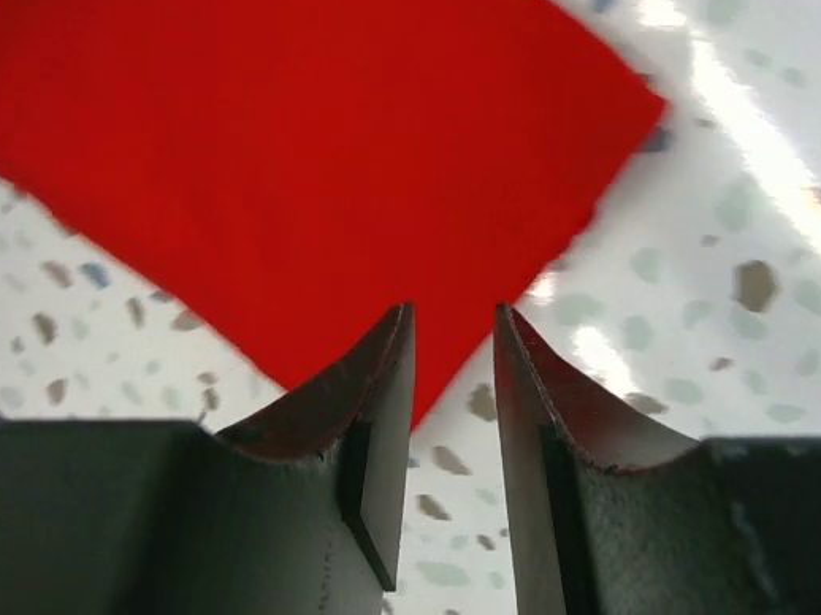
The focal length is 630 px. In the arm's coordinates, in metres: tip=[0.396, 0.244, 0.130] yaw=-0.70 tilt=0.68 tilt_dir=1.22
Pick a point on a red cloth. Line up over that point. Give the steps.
Red cloth: pixel (240, 61)
Where the gripper would land: (527, 224)
Error right in the picture ~ -0.126 m
Error up in the picture ~ 0.065 m
Picture right, in the arm's axes = (cos(yaw), sin(yaw)) = (cos(-0.70), sin(-0.70)) = (0.765, -0.644)
Picture up, in the arm's axes = (-sin(yaw), cos(yaw)) = (0.644, 0.765)
Move = error right * picture right + error up * picture up = -0.126 * (0.765, -0.644) + 0.065 * (0.644, 0.765) = (-0.055, 0.131) m
New position = tip + move = (0.396, 0.244) + (-0.055, 0.131) = (0.341, 0.375) m
Distance to move = sqrt((-0.055)**2 + 0.131**2) = 0.142 m
Already lined up (within 0.02 m)? 0.142 >= 0.02, so no
